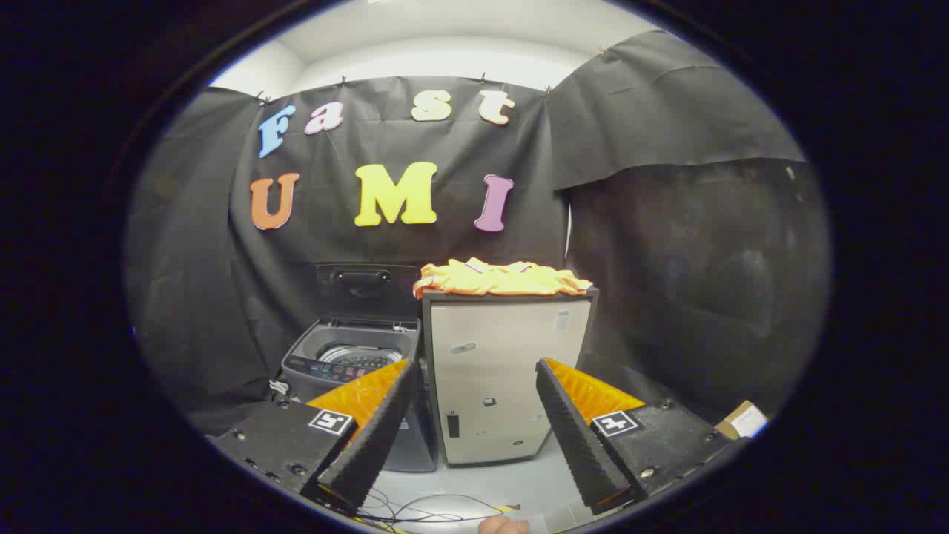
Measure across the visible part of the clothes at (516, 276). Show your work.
Actual span ≈ 37.5 cm
Edge pixels: (420, 278), (576, 276)
Span in pixels = √((576 - 420)² + (278 - 276)²) = 156 px
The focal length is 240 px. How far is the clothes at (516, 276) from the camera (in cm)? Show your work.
Distance from the camera = focal length × actual span / span in pixels = 240 × 37.5 / 156 = 57.7 cm
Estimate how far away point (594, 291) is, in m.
0.49
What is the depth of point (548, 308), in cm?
48.5
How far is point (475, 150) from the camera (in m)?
0.98
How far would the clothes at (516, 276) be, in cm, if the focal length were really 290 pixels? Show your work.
Distance from the camera = focal length × actual span / span in pixels = 290 × 37.5 / 156 = 69.7 cm
